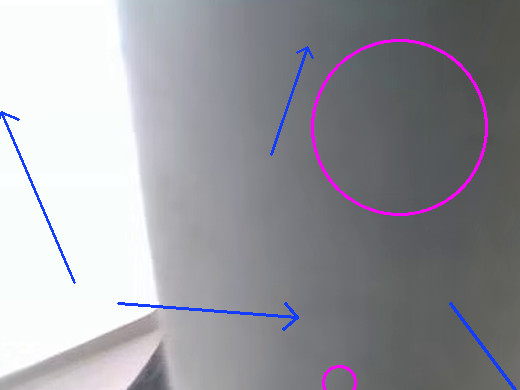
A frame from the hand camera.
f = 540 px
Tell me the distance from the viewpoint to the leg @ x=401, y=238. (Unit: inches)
1.5 inches
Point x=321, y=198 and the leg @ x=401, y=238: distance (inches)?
0.3 inches
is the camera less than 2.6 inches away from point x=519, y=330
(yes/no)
yes
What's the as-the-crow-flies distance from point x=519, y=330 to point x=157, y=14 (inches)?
1.4 inches
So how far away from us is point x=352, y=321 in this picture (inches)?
1.7 inches
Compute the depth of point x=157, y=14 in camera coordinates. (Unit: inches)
1.6 inches
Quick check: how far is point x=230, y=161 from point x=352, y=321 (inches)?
0.6 inches
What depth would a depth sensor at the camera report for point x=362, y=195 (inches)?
1.5 inches
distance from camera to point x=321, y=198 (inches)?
1.5 inches
